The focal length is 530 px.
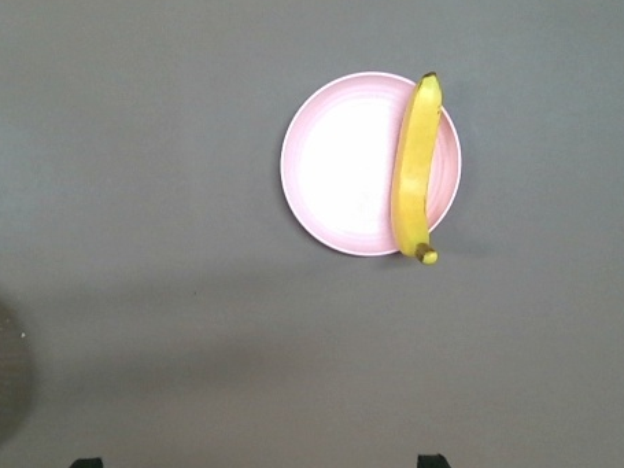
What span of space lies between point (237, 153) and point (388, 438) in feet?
1.260

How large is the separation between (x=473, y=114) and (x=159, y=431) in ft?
1.719

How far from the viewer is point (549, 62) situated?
1.980 feet

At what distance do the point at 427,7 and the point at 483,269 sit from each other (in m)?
0.297

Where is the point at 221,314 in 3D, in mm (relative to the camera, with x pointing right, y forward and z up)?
(-107, 618, -96)

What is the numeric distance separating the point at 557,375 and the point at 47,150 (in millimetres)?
652

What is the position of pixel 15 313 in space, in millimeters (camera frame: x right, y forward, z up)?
(-353, 614, -95)

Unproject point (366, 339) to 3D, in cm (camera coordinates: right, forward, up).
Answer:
(6.5, 62.3, -12.6)

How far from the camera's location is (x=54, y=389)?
2.039 ft

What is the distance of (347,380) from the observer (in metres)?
0.626

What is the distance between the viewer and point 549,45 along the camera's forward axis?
0.602 m

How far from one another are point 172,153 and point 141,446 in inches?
14.05

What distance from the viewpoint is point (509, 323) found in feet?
2.048

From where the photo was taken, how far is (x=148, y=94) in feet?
1.964

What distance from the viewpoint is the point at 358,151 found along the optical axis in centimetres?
60.1

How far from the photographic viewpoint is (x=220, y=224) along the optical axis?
61.0 centimetres

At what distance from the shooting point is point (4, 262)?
60.9 cm

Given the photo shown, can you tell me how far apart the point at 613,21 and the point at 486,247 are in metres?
0.279
